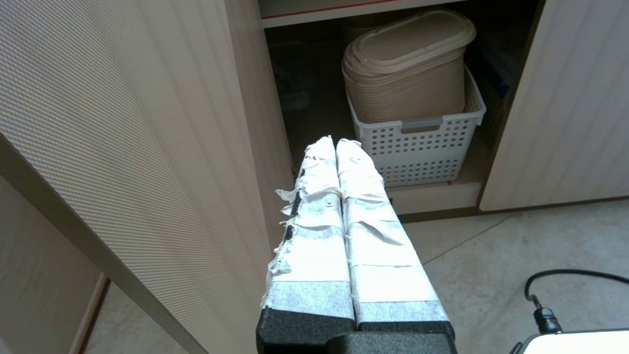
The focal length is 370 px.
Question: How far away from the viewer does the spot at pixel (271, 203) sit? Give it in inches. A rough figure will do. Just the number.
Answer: 21

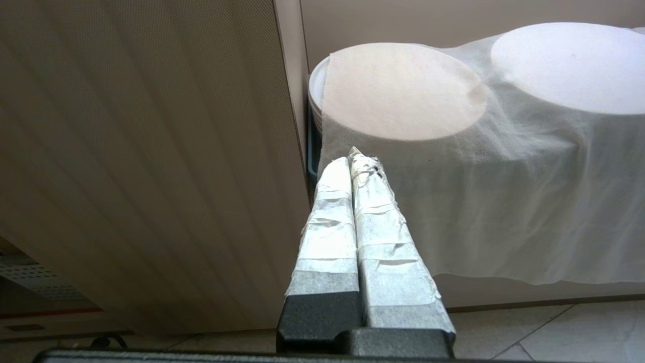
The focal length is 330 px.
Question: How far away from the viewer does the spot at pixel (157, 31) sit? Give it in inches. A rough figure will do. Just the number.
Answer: 10

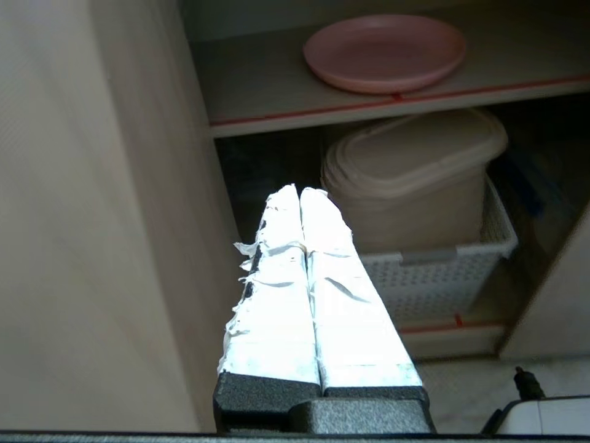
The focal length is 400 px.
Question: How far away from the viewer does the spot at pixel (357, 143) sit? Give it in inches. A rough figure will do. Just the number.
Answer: 23

